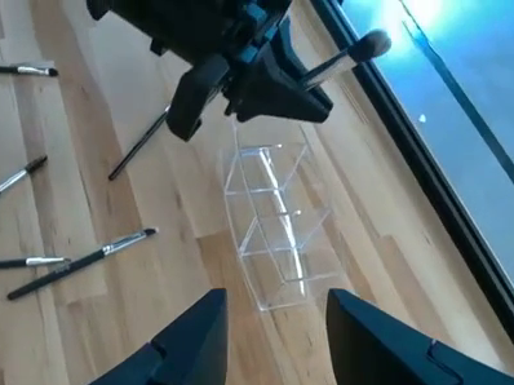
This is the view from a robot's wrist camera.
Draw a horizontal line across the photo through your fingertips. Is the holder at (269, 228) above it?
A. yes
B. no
A. yes
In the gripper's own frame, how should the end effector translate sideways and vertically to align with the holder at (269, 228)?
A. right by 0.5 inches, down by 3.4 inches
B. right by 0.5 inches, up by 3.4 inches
A. right by 0.5 inches, down by 3.4 inches
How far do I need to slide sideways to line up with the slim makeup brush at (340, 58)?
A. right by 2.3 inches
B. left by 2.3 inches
A. right by 2.3 inches
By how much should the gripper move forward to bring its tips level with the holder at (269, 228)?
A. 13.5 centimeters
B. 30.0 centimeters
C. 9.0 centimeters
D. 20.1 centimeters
B. 30.0 centimeters
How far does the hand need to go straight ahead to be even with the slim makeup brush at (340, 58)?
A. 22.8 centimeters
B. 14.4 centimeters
A. 22.8 centimeters
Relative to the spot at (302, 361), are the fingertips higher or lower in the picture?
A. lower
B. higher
B. higher
